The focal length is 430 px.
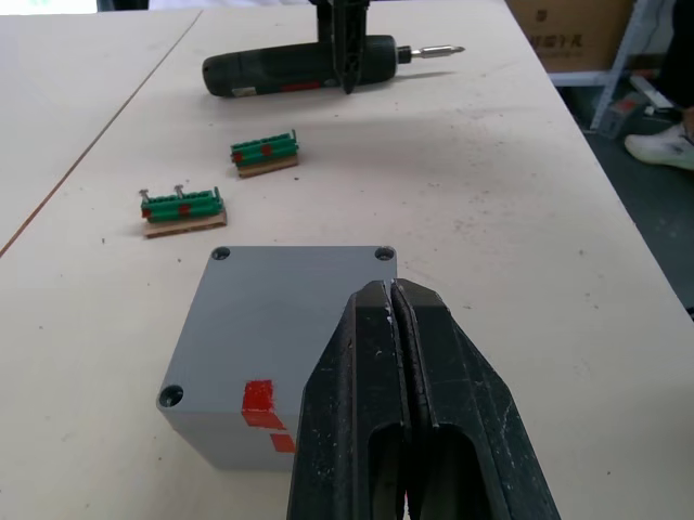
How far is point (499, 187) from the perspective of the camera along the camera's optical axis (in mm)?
285

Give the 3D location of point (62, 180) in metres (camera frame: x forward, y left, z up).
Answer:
(0.316, 0.213, 0.057)

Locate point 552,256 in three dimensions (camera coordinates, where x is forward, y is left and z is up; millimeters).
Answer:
(240, -116, 1)

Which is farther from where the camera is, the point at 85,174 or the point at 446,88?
the point at 446,88

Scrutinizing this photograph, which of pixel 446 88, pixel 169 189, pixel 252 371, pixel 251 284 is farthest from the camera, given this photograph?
pixel 446 88

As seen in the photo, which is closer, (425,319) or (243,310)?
(425,319)

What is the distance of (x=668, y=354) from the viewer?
19.5 cm

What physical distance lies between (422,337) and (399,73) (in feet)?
1.27

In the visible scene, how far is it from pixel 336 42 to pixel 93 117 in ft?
0.74

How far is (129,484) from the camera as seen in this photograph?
0.17 meters

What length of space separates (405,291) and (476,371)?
0.02 metres

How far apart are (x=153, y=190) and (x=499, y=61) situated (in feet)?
1.14

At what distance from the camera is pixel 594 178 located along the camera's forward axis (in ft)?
0.95

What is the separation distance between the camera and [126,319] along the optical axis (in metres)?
0.22

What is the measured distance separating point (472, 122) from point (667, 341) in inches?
8.41

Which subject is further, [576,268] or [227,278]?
[576,268]

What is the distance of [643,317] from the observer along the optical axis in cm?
20.9

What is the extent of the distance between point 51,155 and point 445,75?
348 mm

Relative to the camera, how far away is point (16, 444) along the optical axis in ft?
0.59

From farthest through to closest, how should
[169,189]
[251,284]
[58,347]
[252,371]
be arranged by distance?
[169,189]
[58,347]
[251,284]
[252,371]

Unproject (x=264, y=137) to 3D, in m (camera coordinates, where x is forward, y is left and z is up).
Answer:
(0.338, 0.066, 0.095)

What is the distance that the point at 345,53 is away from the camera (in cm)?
35.0

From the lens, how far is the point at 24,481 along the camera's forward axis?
0.17m
